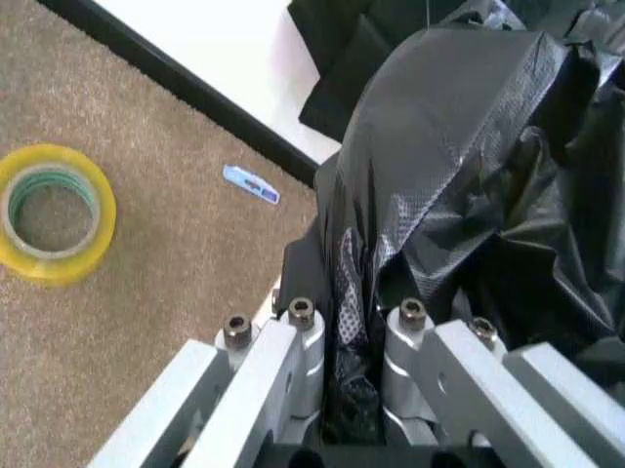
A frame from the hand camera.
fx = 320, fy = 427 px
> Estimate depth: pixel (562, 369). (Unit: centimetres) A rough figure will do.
7 centimetres
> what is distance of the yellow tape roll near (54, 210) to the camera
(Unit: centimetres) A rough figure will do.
37 centimetres
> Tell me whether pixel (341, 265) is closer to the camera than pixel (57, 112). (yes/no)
yes
